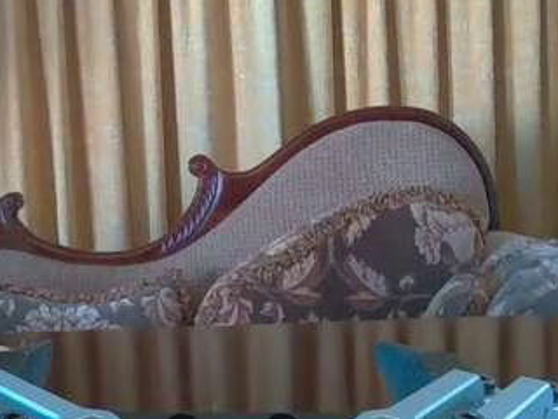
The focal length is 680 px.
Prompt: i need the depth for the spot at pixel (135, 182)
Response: Around 2449 mm.

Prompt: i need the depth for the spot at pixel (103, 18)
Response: Around 2386 mm.

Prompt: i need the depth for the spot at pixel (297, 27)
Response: Around 2454 mm.

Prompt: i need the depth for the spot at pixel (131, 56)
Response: Around 2406 mm.

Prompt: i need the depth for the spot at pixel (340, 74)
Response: Around 2507 mm.

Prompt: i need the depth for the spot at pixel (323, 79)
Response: Around 2484 mm.

